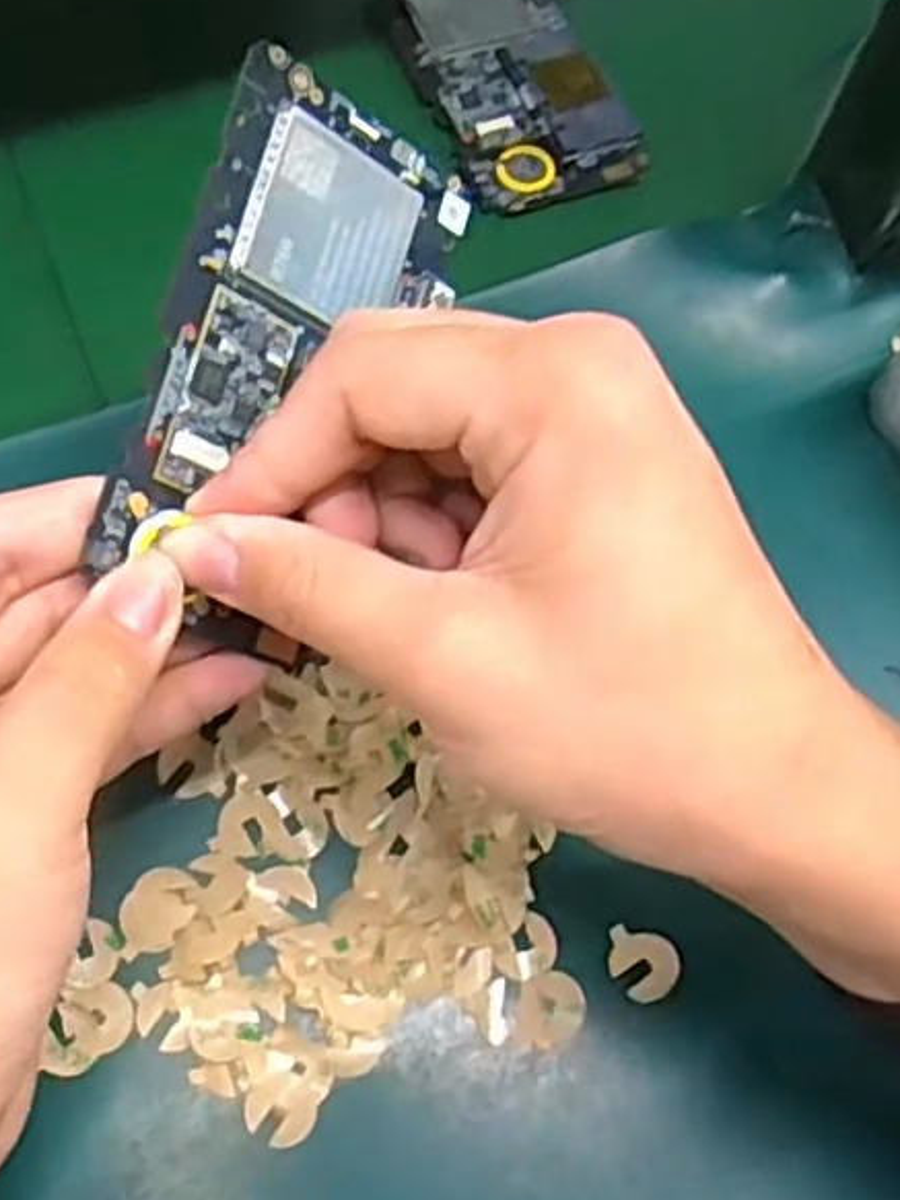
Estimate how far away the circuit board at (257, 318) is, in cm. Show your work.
Edges: (274, 41), (96, 579)
True span ≈ 12.6 cm
Span in pixels = √((274 - 96)² + (579 - 41)²) = 567 px
Focal length ≈ 1190 px
Distance = focal length × true span / span in pixels = 1190 × 12.6 / 567 = 26.4 cm
